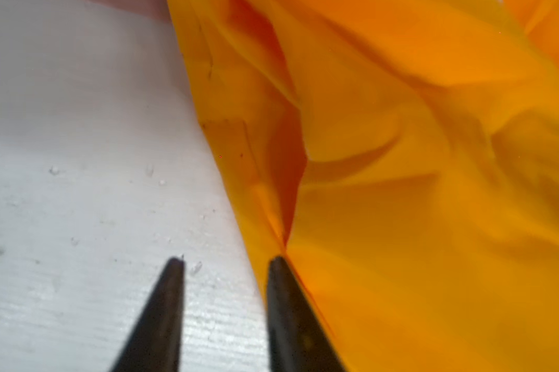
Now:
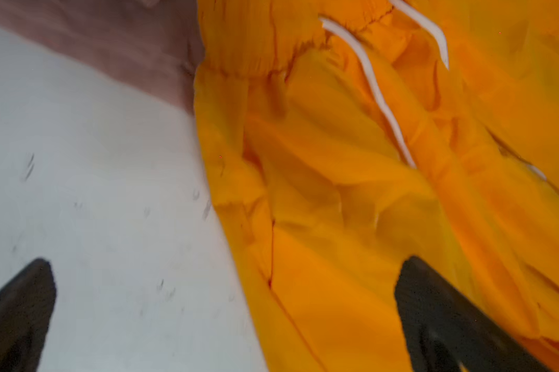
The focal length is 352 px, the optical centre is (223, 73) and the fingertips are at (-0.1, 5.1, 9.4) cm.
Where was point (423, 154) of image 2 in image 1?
[545, 51]
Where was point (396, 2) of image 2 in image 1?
out of view
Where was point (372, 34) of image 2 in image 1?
out of view
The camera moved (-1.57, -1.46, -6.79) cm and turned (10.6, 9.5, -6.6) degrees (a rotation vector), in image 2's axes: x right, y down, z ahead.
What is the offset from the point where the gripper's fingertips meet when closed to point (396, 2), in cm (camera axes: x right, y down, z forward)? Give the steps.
Match in image 1: out of view, so can't triangulate
Depth by eye ≈ 24.6 cm
Right of the camera ≈ 12.0 cm
Down from the camera ≈ -4.6 cm
Offset = (right, down, depth) - fingertips = (12.0, -4.6, 24.6) - (-0.1, 5.1, 9.4) = (12.1, -9.7, 15.2) cm
If I closed now, would that point be between the fingertips? no
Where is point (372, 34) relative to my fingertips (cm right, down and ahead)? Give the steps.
Match in image 1: out of view, so can't triangulate
Depth by eye ≈ 24.5 cm
Right of the camera ≈ 10.3 cm
Down from the camera ≈ -2.5 cm
Offset = (right, down, depth) - fingertips = (10.3, -2.5, 24.5) - (-0.1, 5.1, 9.4) = (10.4, -7.6, 15.1) cm
If I closed now, would that point be between the fingertips? no
